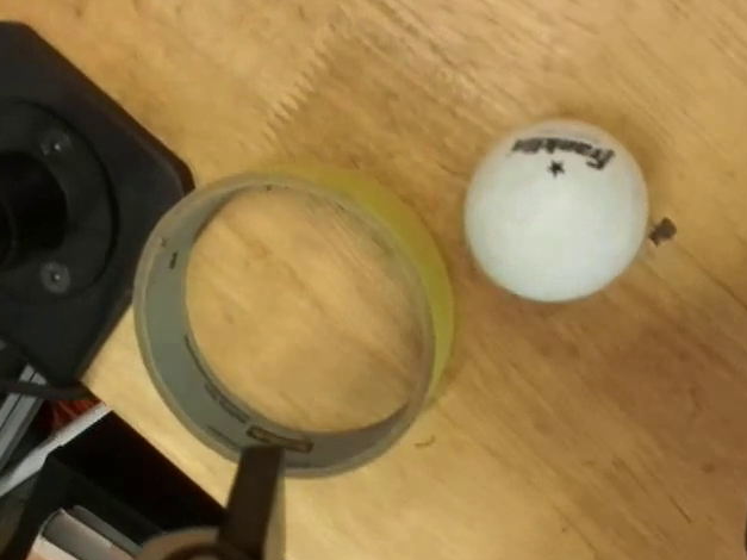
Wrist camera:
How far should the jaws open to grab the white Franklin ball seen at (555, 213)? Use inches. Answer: 1.5 inches.
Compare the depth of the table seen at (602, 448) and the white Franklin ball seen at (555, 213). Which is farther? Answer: The table.
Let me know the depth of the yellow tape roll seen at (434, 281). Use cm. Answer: 21.9 centimetres.
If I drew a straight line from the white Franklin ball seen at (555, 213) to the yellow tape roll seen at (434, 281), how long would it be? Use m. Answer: 0.046 metres.
